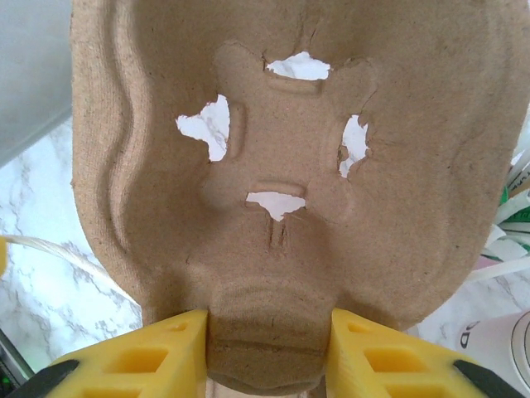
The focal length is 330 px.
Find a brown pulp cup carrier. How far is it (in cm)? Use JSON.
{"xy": [281, 166], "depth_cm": 11.4}
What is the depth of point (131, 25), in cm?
7.4
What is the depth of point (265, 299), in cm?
8.8
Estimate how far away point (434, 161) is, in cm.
8.3
